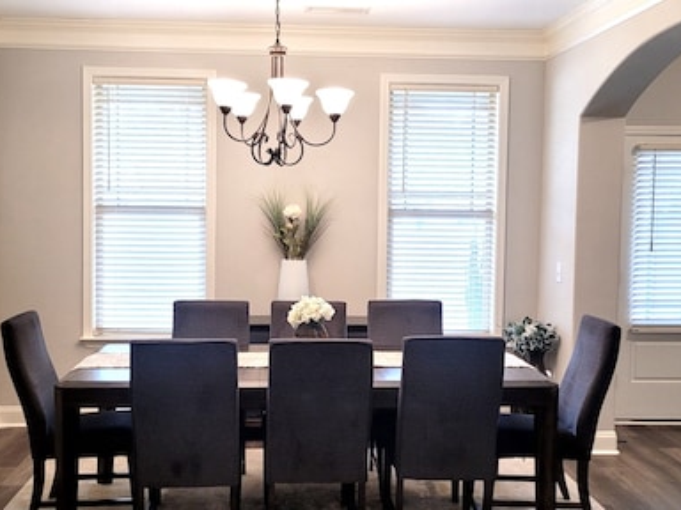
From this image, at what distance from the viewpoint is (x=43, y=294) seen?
474cm

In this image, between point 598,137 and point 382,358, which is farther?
point 598,137

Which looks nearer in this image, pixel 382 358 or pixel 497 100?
pixel 382 358

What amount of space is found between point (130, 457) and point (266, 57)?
2.84m

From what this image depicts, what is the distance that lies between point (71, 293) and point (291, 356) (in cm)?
255

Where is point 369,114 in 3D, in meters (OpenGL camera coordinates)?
(0.20, 0.96, -4.85)

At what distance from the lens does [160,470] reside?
2855mm

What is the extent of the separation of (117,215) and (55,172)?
483 millimetres

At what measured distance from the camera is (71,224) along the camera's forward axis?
15.5 feet

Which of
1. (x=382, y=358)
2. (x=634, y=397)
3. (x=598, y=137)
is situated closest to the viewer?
(x=382, y=358)

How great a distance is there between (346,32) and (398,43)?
356mm

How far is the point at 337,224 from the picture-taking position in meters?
4.88

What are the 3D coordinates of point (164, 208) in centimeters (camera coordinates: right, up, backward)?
(-119, 32, -480)

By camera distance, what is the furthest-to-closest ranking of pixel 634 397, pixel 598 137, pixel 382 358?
pixel 634 397 → pixel 598 137 → pixel 382 358

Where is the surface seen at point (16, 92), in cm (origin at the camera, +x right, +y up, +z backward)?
(-212, 106, -464)

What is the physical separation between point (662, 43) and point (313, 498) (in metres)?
2.82

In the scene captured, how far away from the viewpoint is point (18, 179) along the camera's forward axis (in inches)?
184

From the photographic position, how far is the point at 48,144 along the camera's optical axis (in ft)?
15.3

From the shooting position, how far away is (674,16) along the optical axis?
326 centimetres

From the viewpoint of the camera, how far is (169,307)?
4.85 metres

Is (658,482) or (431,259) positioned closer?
(658,482)

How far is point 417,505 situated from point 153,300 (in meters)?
2.32

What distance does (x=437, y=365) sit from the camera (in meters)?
2.89
